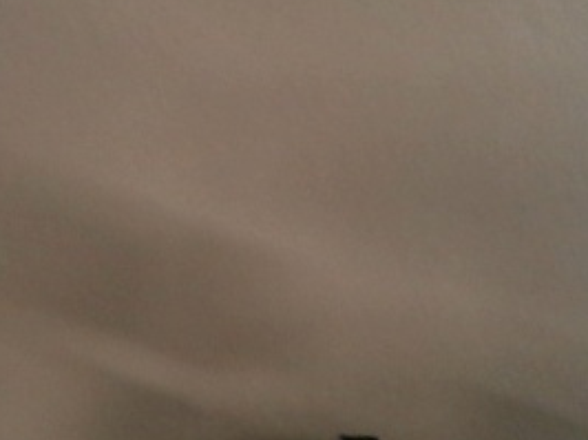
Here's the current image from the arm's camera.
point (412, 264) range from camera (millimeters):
203
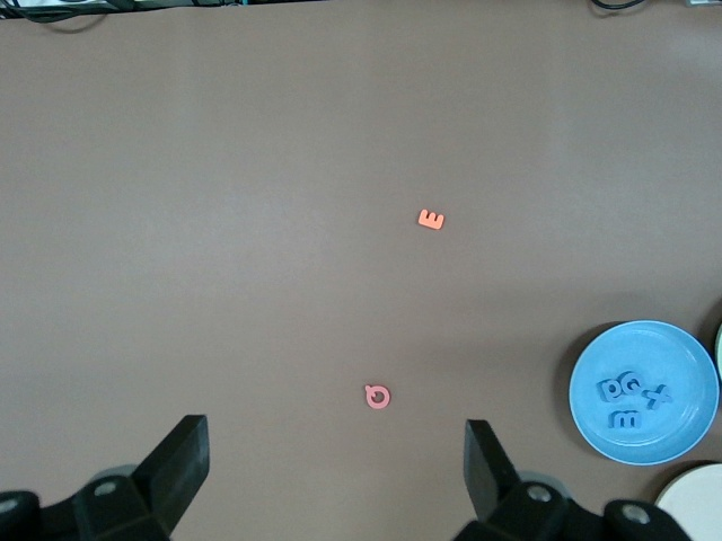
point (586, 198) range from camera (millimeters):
603
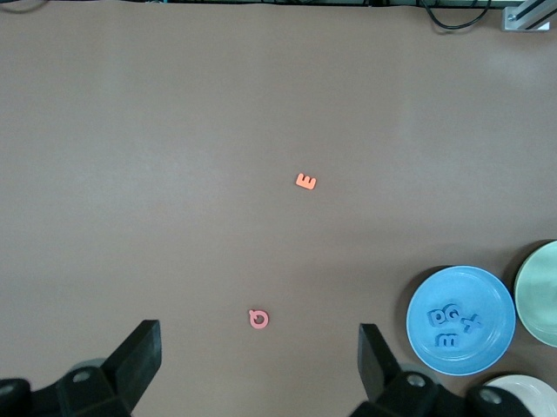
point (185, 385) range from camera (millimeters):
606
